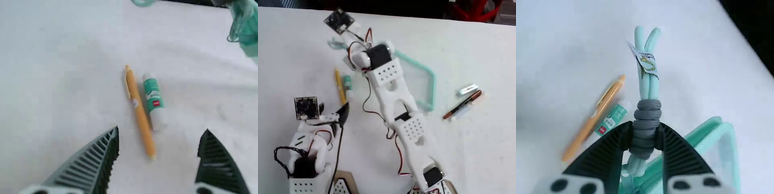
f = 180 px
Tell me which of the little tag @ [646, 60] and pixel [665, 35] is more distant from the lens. I think pixel [665, 35].
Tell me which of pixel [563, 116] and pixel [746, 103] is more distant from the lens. I think pixel [746, 103].
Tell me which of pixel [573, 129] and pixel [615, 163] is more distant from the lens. I think pixel [573, 129].
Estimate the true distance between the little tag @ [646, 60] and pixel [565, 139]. It's about 195 millimetres.
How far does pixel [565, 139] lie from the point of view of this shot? Close to 269 millimetres.
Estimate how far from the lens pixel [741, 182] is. Roughly 297 millimetres.
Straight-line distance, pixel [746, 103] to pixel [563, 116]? roughly 306 millimetres
